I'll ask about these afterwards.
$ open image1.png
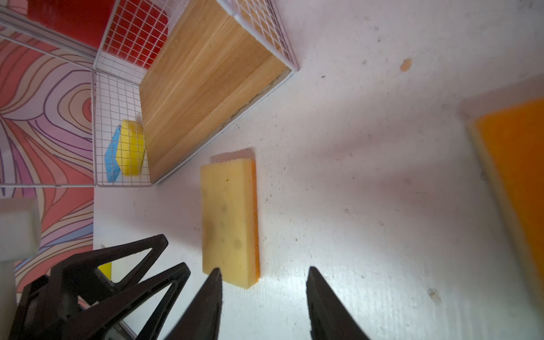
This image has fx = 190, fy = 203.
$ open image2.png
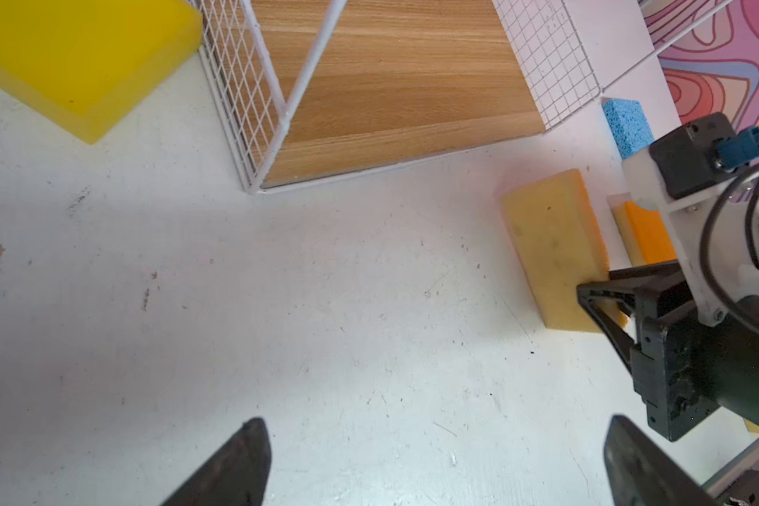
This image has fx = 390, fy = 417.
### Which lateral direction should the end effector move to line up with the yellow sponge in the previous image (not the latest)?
Left.

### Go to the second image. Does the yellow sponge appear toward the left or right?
Left.

